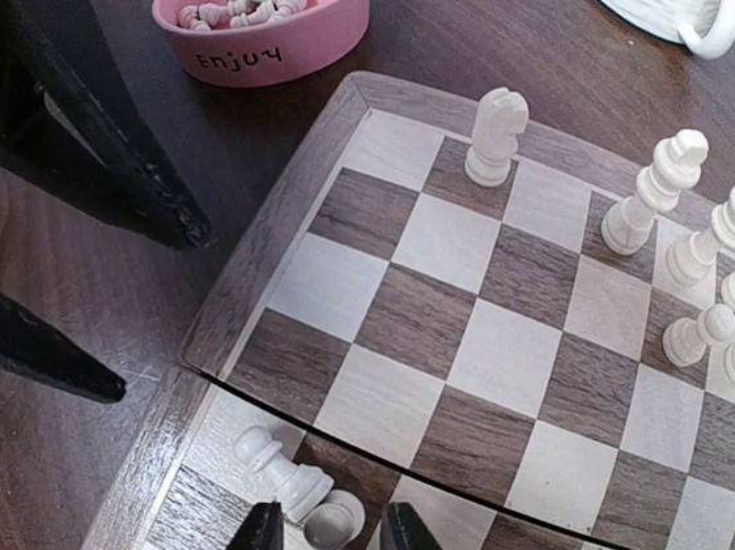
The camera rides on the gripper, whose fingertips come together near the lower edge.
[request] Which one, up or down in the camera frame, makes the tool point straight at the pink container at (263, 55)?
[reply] Up.
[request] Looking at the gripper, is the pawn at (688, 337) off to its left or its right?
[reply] Right.
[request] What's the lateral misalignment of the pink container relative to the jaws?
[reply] Left by 0.032 m.
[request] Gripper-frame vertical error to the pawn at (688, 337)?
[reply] Up by 0.028 m.
